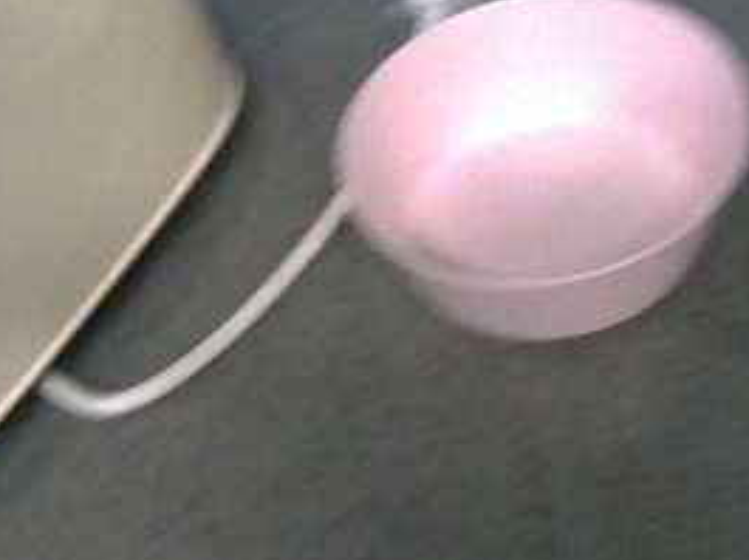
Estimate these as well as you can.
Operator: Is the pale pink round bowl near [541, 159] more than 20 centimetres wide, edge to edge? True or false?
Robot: False
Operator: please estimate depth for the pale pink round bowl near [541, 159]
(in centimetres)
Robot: 37.1 centimetres
